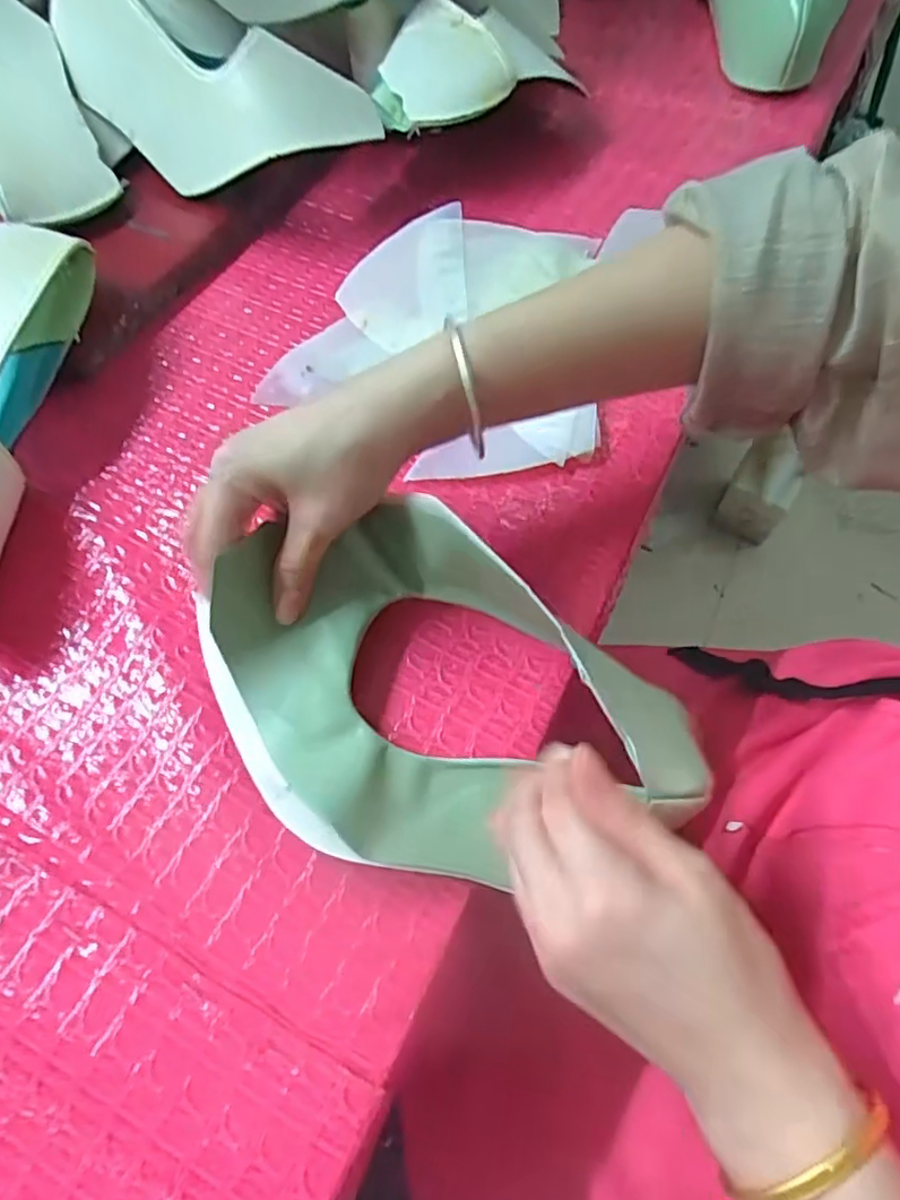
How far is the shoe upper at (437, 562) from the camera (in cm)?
27.8
